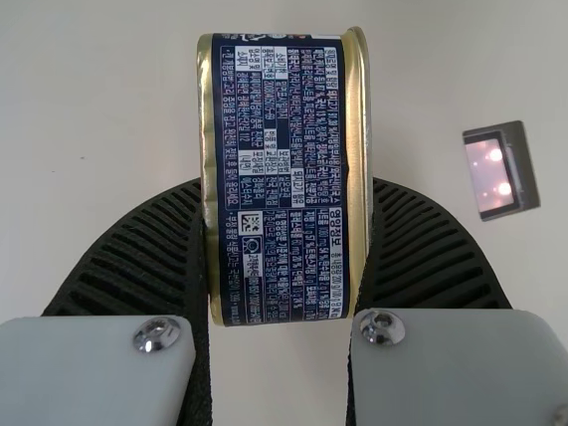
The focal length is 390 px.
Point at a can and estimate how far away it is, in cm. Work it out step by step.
Pixel: (285, 134)
Opposite edges: (281, 35), (292, 321)
Span in pixels = √((292 - 281)² + (321 - 35)²) = 286 px
Physical span ≈ 7.7 cm
Distance from the camera = focal length × physical span / span in pixels = 390 × 7.7 / 286 = 10.5 cm
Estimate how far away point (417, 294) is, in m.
0.078
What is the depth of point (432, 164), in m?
0.249
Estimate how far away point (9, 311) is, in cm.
18.3
